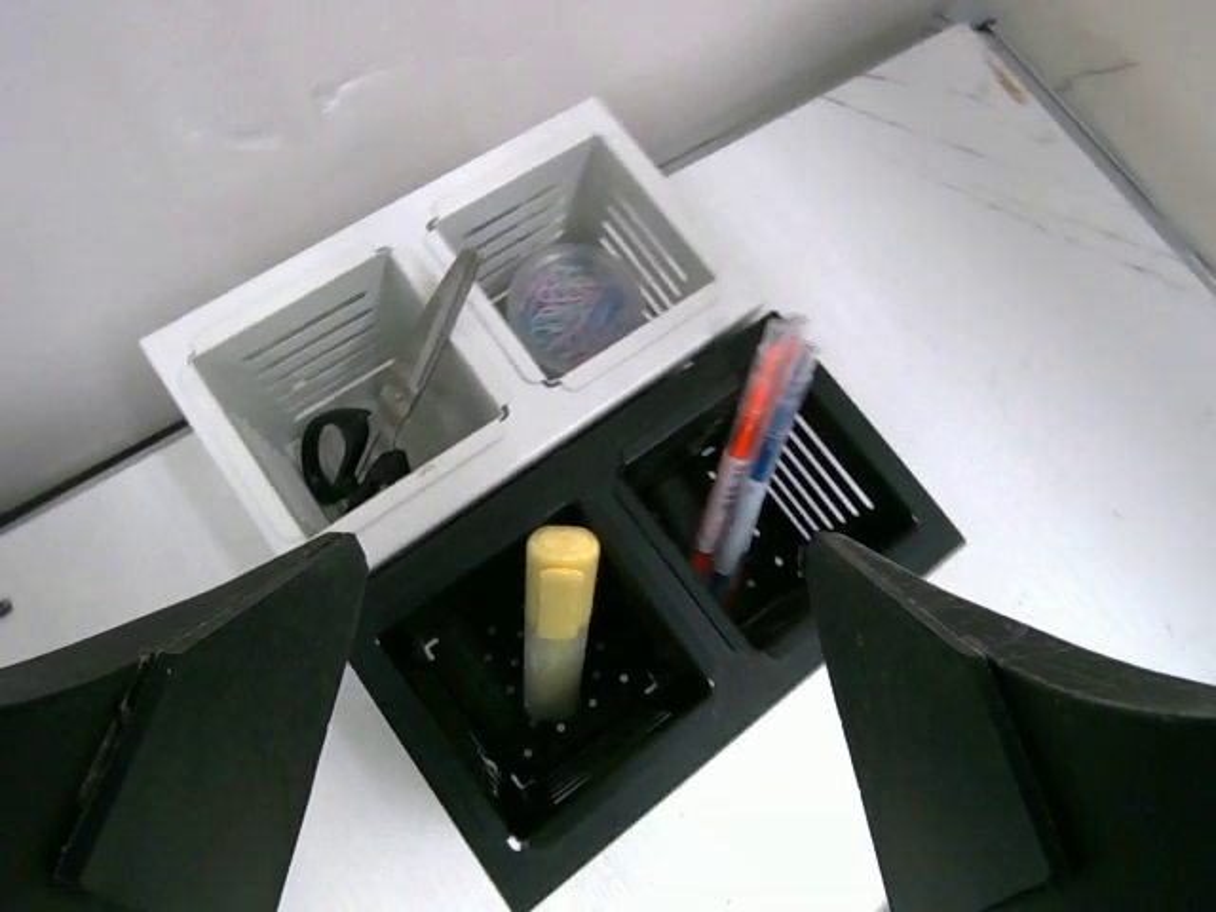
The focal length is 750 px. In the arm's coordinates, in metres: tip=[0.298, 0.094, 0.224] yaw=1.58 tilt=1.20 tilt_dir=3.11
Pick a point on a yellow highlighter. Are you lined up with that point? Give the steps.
Yellow highlighter: at (563, 551)
Spot straight below the gripper: (559, 610)
Offset right in the image ≈ 0.000 m
Offset up in the image ≈ 0.017 m
Image right, in the arm's axes = (cos(yaw), sin(yaw)) = (cos(1.58), sin(1.58)) = (-0.009, 1.000)
Image up, in the arm's axes = (-sin(yaw), cos(yaw)) = (-1.000, -0.009)
Move = offset right * image right + offset up * image up = 0.000 * (-0.009, 1.000) + 0.017 * (-1.000, -0.009) = (-0.017, 0.000) m
New position = tip + move = (0.298, 0.094) + (-0.017, 0.000) = (0.281, 0.094) m
Length of the move = sqrt((-0.017)^2 + 0.000^2) = 0.017 m
Lined up (within 0.02 m)? 0.017 < 0.02, so yes
